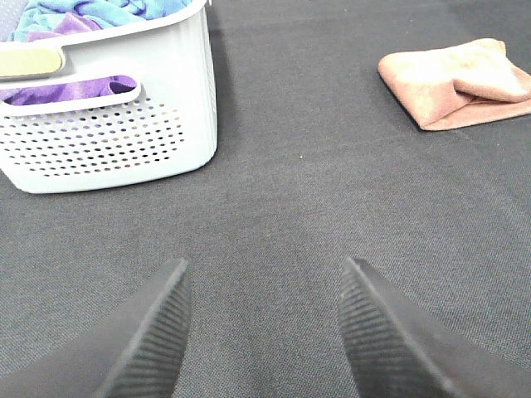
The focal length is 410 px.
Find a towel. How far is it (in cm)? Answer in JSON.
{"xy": [465, 84], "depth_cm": 49.2}
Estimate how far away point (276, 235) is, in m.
0.420
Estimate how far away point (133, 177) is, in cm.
45.0
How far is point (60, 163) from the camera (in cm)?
41.7
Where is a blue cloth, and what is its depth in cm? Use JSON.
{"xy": [43, 16], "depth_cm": 50.2}
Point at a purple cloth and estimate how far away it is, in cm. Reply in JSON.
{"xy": [72, 24], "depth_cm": 47.6}
